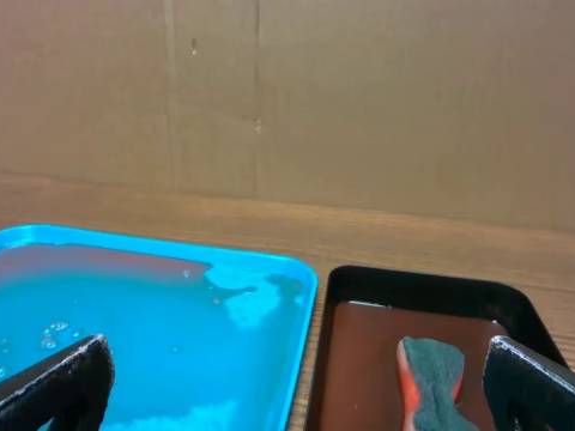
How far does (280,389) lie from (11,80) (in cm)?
70.2

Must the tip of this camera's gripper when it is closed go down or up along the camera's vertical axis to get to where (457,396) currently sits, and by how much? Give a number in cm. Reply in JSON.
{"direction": "down", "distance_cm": 10.9}

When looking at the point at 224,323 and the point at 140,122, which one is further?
the point at 140,122

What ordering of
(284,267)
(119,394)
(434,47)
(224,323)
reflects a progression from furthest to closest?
(434,47) → (284,267) → (224,323) → (119,394)

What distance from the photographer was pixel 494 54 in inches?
20.37

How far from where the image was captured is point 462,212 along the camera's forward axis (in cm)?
61.0

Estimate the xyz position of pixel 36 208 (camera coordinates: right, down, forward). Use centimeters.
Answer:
(-39.1, -1.0, 61.0)

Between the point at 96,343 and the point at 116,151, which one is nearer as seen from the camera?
the point at 96,343

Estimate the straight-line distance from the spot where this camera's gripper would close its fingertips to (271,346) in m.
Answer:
0.268

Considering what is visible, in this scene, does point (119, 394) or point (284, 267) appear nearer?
point (119, 394)

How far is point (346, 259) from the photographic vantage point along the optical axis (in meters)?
0.497

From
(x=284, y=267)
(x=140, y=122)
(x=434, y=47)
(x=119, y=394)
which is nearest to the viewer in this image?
(x=119, y=394)

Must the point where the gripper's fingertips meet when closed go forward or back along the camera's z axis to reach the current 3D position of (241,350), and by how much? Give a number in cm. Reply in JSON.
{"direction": "forward", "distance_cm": 24.9}

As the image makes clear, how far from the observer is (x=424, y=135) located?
22.68 inches

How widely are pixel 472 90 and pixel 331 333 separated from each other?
0.403 metres

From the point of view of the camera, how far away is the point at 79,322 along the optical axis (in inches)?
14.66

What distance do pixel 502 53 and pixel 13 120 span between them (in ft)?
2.647

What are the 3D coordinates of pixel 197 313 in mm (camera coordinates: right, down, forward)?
(-90, 97, 388)

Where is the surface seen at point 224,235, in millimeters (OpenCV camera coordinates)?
(-87, 28, 547)

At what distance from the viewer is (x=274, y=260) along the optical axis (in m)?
0.460

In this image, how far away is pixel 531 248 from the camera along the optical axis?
0.537m

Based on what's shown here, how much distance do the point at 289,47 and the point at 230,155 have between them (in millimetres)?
193

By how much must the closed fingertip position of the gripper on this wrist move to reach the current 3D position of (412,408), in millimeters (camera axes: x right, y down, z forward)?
(90, 108, 188)

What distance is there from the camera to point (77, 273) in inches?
17.57

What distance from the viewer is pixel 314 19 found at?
54.4cm

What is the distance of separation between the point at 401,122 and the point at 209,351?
422 mm

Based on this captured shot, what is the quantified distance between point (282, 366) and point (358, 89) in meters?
0.411
